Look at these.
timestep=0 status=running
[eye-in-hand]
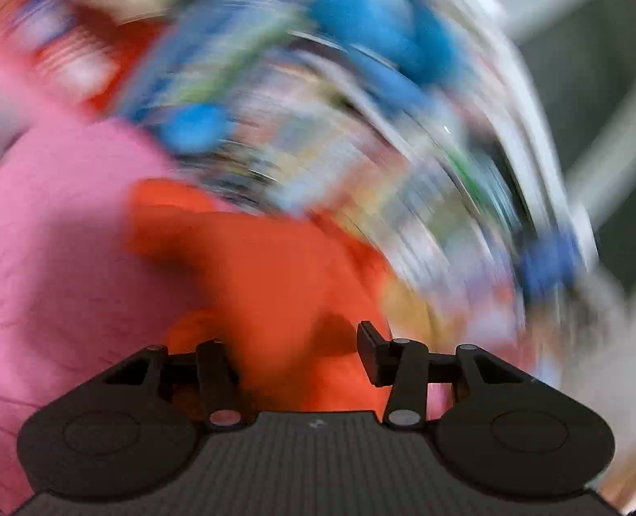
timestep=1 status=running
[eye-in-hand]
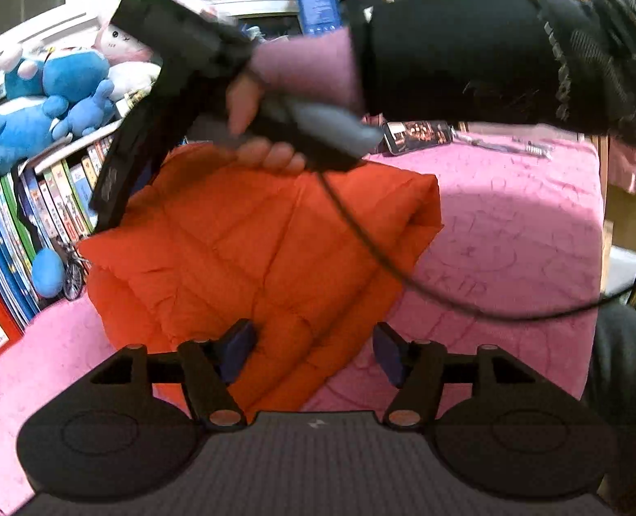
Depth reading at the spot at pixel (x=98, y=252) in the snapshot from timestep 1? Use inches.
6.2 inches.
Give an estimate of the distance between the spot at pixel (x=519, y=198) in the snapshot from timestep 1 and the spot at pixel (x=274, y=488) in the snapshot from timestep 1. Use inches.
14.0 inches.
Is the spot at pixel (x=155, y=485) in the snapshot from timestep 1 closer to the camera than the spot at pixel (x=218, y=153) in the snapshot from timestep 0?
Yes.
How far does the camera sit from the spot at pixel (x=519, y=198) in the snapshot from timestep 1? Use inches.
11.2 inches.
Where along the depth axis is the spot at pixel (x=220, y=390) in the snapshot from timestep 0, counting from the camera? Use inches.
2.8 inches.
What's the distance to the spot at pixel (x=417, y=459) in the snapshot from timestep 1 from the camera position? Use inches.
1.8 inches.
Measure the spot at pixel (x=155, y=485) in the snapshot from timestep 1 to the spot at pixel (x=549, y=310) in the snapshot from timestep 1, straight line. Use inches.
8.1 inches.
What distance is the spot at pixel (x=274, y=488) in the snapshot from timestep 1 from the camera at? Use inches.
1.6 inches.
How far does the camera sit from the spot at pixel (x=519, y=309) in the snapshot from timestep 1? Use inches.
6.2 inches.
